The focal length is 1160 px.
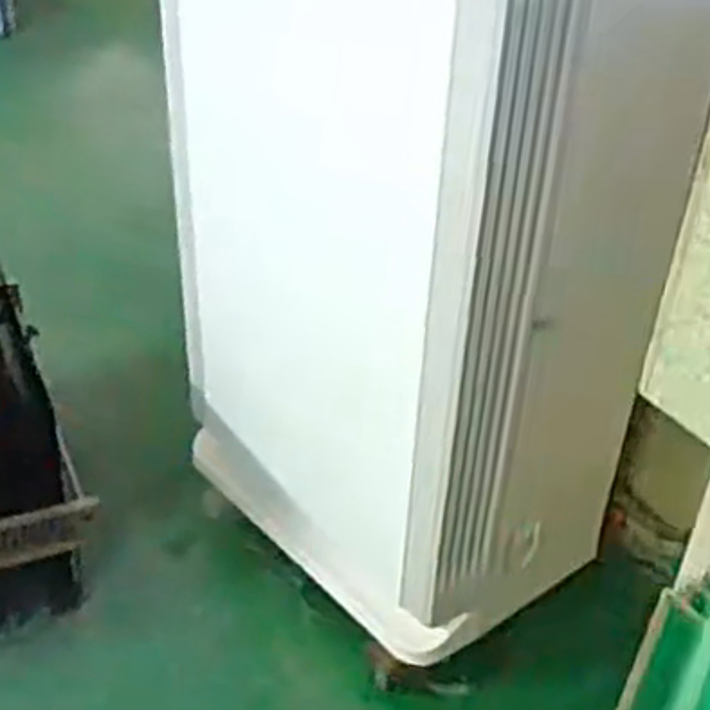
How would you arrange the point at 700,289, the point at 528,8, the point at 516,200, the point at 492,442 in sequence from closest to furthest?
the point at 700,289 < the point at 528,8 < the point at 516,200 < the point at 492,442

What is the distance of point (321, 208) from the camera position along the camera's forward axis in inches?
64.16

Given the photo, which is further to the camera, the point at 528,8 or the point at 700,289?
the point at 528,8

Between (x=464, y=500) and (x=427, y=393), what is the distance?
20.8cm

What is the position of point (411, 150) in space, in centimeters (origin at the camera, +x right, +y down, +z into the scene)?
(7.5, -27.3, 158.4)

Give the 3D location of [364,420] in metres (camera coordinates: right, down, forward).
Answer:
(0.015, 0.097, 1.713)

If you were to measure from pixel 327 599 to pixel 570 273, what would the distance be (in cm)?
62.8

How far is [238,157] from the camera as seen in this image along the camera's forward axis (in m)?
1.594

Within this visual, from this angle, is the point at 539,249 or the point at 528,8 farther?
the point at 539,249

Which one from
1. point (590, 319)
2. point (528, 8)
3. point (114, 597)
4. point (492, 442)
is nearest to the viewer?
point (528, 8)

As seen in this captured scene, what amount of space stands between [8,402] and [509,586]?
84.0 cm

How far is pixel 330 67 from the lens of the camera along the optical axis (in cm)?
153.3

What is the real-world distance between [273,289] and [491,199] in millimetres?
564

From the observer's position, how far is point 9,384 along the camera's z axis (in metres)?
1.830

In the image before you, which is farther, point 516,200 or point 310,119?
point 310,119

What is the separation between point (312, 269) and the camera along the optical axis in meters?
1.671

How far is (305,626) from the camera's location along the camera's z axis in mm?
1802

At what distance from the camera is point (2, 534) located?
162.3 cm

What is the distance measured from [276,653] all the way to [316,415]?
394mm

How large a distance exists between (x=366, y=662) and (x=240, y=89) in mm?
847

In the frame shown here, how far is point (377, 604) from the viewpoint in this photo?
170.4 cm

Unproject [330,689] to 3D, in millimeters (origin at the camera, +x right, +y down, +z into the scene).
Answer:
(-36, 512, 1744)

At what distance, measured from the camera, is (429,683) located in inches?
65.83
